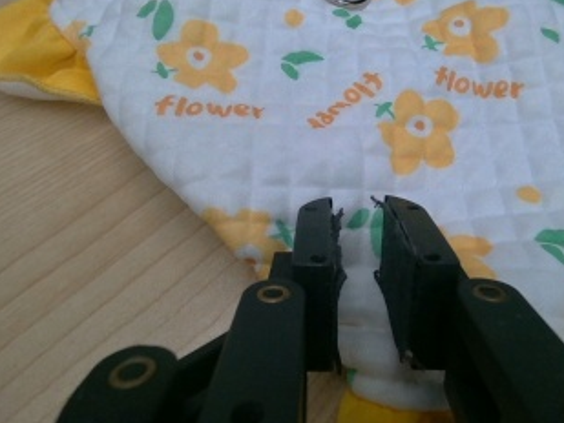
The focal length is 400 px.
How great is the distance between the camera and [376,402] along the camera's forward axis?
0.080 m

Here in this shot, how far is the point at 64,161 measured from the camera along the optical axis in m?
0.139

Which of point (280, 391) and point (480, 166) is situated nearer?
point (280, 391)

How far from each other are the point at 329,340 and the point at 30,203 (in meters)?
0.110

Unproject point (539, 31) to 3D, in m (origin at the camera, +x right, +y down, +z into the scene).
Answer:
(0.085, -0.059, 0.122)

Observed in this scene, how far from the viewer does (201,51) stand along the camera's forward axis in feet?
0.390

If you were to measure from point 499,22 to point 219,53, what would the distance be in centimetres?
9.3

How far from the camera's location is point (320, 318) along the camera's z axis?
0.072m

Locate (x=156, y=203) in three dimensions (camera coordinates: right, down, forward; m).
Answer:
(-0.039, -0.003, 0.129)

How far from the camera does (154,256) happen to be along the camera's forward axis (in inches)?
4.79

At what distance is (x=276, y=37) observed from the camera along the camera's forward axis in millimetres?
127

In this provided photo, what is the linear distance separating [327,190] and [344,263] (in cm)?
1.8

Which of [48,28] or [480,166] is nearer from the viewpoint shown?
[480,166]

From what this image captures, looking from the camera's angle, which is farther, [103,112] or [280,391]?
[103,112]

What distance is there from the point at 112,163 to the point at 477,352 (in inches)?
4.83

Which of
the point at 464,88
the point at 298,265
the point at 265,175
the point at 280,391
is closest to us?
the point at 280,391

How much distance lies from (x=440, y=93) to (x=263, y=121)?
0.182 feet

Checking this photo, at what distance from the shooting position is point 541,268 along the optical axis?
0.086 m

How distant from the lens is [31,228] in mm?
129

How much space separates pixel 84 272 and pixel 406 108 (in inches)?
4.15

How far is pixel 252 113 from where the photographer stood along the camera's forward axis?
107mm

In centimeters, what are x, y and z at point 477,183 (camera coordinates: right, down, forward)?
(5.1, -0.7, 9.9)

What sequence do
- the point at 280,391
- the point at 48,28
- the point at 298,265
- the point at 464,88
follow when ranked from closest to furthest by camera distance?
the point at 280,391
the point at 298,265
the point at 464,88
the point at 48,28
